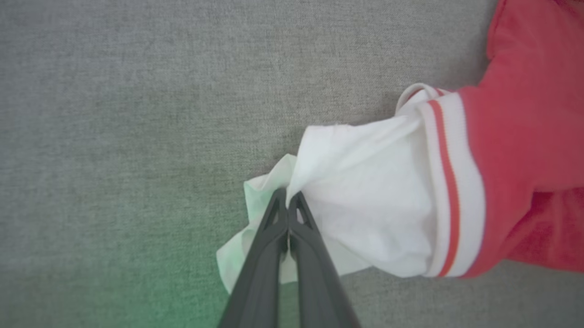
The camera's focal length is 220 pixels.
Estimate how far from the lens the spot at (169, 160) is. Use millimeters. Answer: 97 mm
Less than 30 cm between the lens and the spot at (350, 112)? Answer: yes
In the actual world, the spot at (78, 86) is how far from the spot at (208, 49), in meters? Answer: 0.061 m
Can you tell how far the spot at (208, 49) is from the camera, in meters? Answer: 0.109 m
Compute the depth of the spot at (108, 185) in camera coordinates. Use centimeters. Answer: 9.3 cm
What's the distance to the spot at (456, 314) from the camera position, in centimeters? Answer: 10.4 cm
